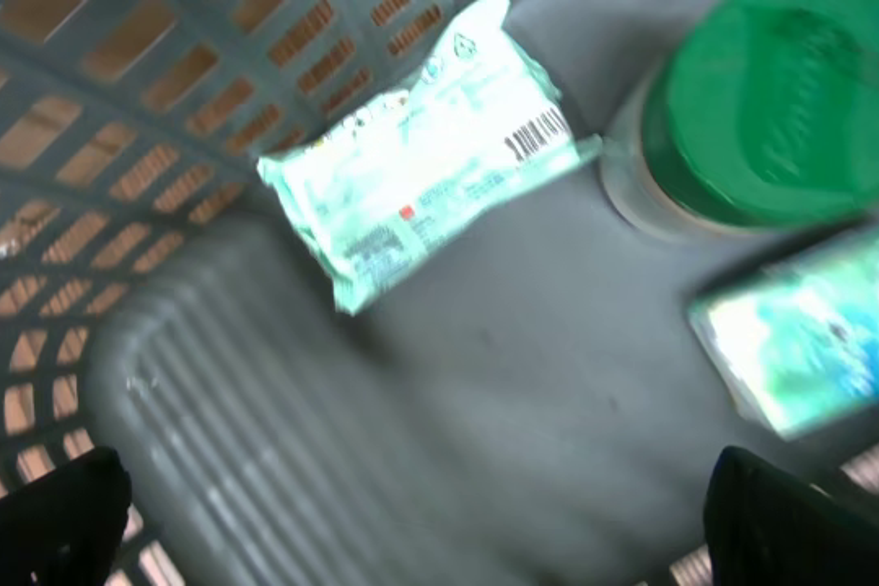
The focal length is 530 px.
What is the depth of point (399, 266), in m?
0.214
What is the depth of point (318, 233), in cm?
21.4
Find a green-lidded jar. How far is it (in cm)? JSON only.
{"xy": [774, 106], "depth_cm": 13.6}
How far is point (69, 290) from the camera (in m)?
0.214
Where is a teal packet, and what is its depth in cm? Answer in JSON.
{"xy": [816, 332], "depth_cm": 18.5}
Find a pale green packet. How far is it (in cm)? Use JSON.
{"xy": [422, 155], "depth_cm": 21.1}
